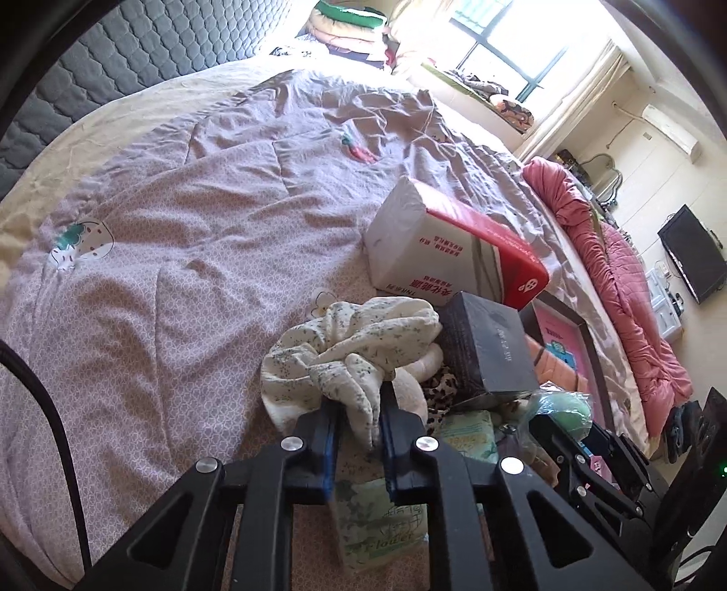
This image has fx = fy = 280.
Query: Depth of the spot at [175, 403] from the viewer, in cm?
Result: roughly 11.6cm
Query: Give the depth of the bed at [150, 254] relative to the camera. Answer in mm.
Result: roughly 151mm
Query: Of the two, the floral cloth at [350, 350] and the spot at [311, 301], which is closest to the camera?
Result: the floral cloth at [350, 350]
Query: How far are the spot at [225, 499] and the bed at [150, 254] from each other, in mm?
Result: roughly 171mm
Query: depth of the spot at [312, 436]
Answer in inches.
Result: roughly 3.3in
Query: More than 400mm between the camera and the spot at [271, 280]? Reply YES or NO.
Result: NO
